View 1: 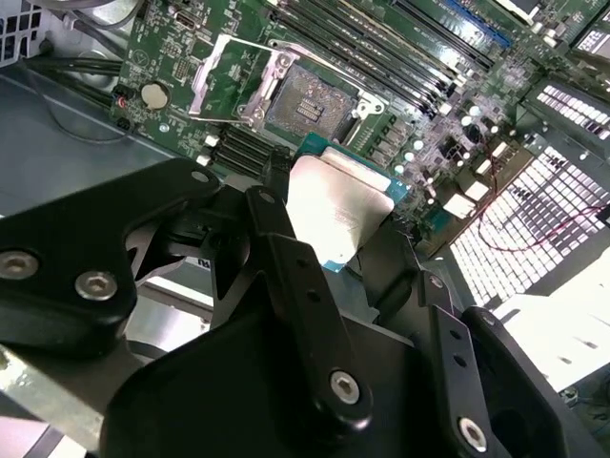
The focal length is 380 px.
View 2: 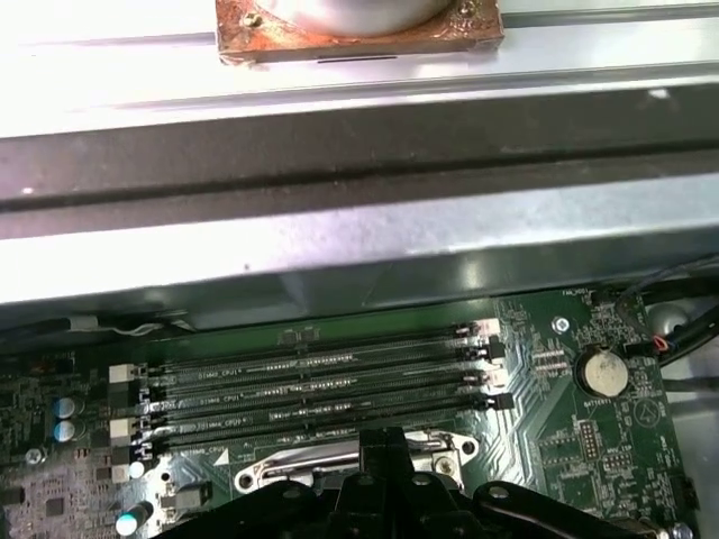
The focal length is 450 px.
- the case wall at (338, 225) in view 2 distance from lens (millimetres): 50
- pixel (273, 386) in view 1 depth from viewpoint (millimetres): 64
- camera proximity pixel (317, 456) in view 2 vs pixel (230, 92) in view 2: pixel (317, 456) in view 2
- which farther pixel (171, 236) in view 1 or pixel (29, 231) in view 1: pixel (171, 236) in view 1
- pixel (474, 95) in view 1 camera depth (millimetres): 296
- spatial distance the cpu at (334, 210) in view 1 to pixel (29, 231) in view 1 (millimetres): 103
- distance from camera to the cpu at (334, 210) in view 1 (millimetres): 148
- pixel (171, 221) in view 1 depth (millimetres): 97
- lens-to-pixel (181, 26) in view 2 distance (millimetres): 241
